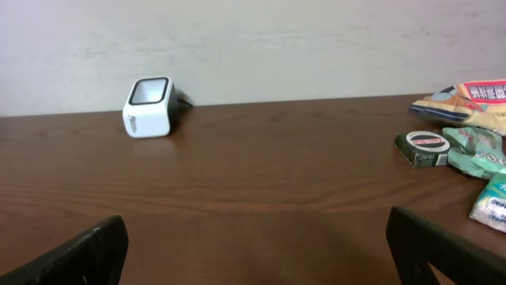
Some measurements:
Q1. how far to the pale green wipes packet at (477, 157) from the fingertips
Measure in centimeters.
A1. Roughly 38.7 centimetres.

Q2. Report the depth value at the small dark green box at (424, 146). Measure in centimeters.
A2. Estimated at 37.4 centimetres.

Q3. Is the teal packet at (489, 208) sitting left or right of the fingertips?
A3. From what I can see, right.

Q4. What is the forward (approach-axis) distance from the jaw tips to the teal packet at (489, 208) in centimeters?
A4. 15.1 centimetres along the approach axis.

Q5. Compute the lateral displacement of the small dark green box from the center of the fingertips. Measure in centimeters.
A5. Maybe 25.3 centimetres right.

